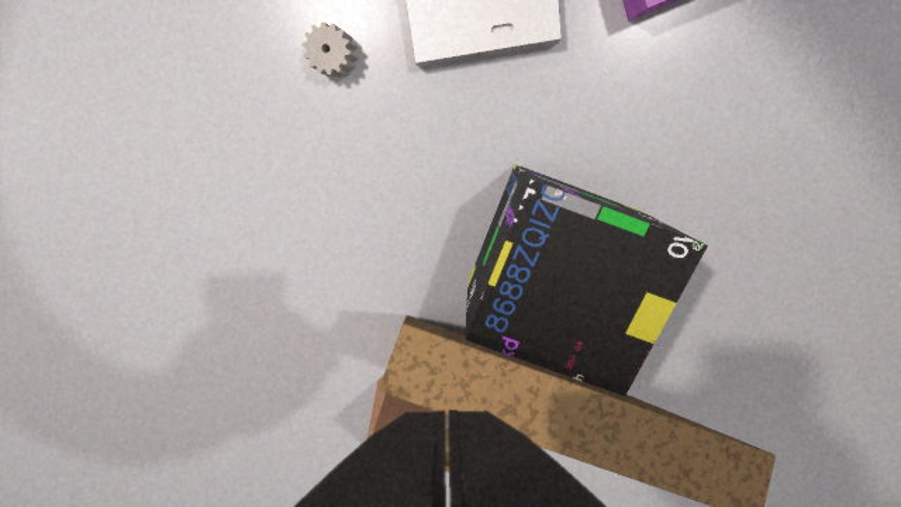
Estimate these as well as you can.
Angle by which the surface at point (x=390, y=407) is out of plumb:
0 deg
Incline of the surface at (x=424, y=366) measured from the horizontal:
24 deg
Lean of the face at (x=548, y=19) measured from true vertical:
90 deg
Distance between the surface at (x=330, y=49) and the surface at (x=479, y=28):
10 centimeters
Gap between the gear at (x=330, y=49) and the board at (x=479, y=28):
4 centimeters
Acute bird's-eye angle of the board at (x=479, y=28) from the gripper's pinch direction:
8 deg
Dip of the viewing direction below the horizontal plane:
74 deg
